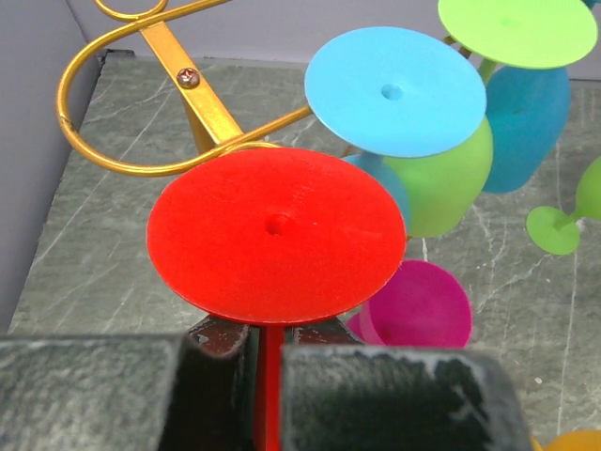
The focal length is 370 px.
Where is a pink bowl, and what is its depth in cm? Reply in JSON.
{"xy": [423, 309], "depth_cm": 33.8}
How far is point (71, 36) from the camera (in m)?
0.57
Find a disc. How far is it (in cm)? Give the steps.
Pixel: (276, 237)
Edges: (147, 236), (405, 236)
Apparent size = 405 - 147 = 258 px
Physical size ~ 7.3 cm
Depth = focal length * physical size / apparent size = 370 * 7.3 / 258 = 10.5 cm
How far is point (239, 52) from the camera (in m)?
0.63
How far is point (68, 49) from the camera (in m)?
0.56
